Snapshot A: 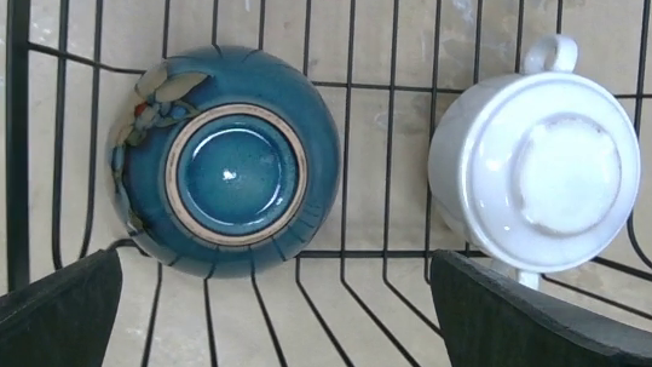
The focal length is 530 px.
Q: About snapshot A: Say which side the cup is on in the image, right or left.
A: right
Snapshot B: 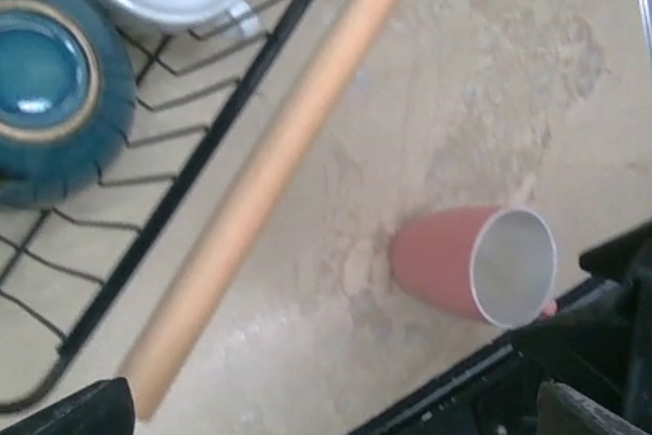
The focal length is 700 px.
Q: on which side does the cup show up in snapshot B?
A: right
